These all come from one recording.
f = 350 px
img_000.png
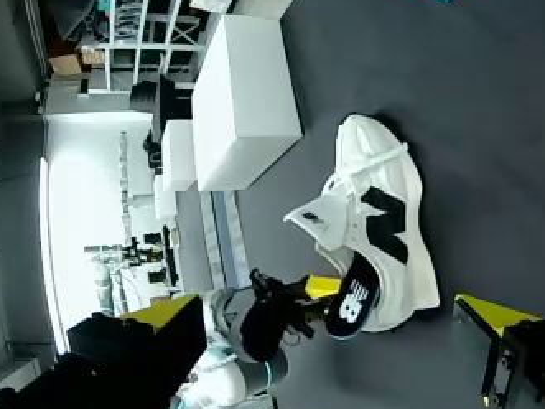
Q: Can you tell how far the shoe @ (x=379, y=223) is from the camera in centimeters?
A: About 39.2 cm.
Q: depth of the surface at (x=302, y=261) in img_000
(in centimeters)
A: About 72.8 cm.
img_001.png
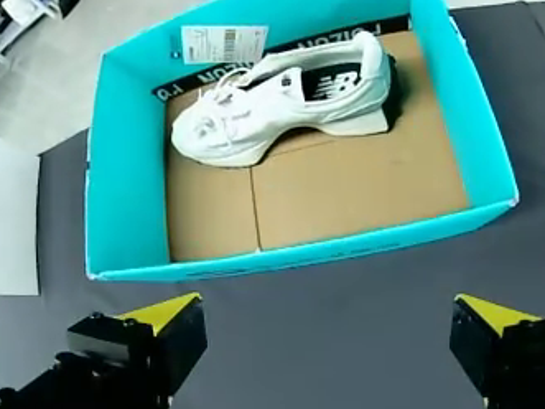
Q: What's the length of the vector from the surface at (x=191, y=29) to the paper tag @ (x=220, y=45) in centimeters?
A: About 4.8 cm.
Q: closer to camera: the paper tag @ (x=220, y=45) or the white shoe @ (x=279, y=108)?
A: The white shoe.
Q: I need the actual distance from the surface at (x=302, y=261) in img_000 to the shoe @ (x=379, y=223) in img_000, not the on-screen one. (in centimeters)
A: About 35.6 cm.
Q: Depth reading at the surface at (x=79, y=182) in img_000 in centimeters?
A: About 452.3 cm.
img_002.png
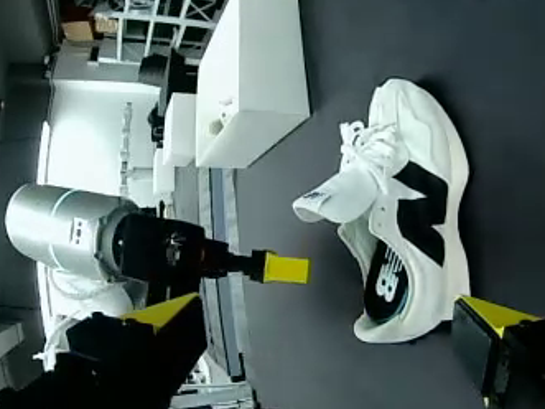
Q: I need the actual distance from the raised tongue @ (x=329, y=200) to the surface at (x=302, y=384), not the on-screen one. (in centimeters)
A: About 56.0 cm.
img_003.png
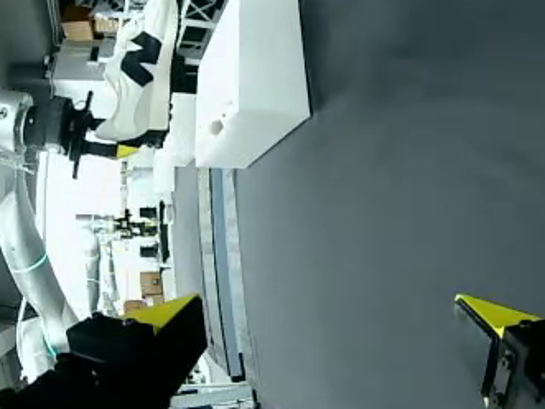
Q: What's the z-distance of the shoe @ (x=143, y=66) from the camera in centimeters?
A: About 48.5 cm.
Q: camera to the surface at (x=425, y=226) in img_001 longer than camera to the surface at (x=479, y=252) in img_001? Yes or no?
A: No.
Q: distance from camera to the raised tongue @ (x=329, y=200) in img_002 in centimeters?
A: About 30.4 cm.
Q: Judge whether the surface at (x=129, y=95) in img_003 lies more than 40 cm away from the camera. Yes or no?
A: Yes.
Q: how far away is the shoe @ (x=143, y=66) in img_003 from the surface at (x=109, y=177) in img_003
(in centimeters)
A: About 450.3 cm.
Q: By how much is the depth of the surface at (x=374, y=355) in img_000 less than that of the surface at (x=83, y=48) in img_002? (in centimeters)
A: 382.6 cm.
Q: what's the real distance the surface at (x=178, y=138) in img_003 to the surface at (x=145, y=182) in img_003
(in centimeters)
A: About 289.2 cm.
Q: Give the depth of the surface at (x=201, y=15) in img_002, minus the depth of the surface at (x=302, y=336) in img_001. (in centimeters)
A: 358.8 cm.
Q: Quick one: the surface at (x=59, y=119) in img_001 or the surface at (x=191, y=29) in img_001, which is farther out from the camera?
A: The surface at (x=59, y=119) in img_001.
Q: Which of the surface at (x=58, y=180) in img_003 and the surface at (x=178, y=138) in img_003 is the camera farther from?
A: The surface at (x=58, y=180) in img_003.
